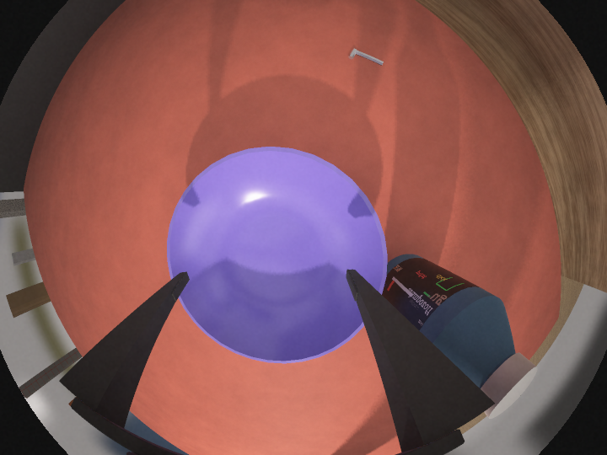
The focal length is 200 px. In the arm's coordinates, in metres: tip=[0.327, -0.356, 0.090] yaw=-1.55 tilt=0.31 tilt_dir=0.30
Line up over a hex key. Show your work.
Hex key: pixel (364, 56)
Spot straight below the gripper: (275, 257)
Error right in the picture ≈ 0.090 m
Error up in the picture ≈ 0.193 m
Picture right, in the arm's axes = (cos(yaw), sin(yaw)) = (cos(-1.55), sin(-1.55)) = (0.021, -1.000)
Picture up, in the arm's axes = (-sin(yaw), cos(yaw)) = (1.000, 0.021)
Move = error right · picture right + error up · picture up = 0.090 · (0.021, -1.000) + 0.193 · (1.000, 0.021) = (0.195, -0.086) m
Goal = tip + move = (0.327, -0.356) + (0.195, -0.086) = (0.522, -0.442) m
Length of the move = √(0.195² + (-0.086)²) = 0.213 m
Lined up to begin with (within 0.02 m)? 0.213 ≥ 0.02, so no
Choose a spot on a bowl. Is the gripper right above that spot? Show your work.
Bowl: pixel (275, 254)
Spot straight below the gripper: (275, 257)
Error right in the picture ≈ 0.000 m
Error up in the picture ≈ 0.004 m
Picture right, in the arm's axes = (cos(yaw), sin(yaw)) = (cos(-1.55), sin(-1.55)) = (0.021, -1.000)
Picture up, in the arm's axes = (-sin(yaw), cos(yaw)) = (1.000, 0.021)
Move = error right · picture right + error up · picture up = 0.000 · (0.021, -1.000) + 0.004 · (1.000, 0.021) = (0.004, 0.000) m
Goal = tip + move = (0.327, -0.356) + (0.004, 0.000) = (0.331, -0.356) m
Length of the move = √(0.004² + 0.000²) = 0.004 m
Lined up (within 0.02 m)? 0.004 < 0.02, so yes
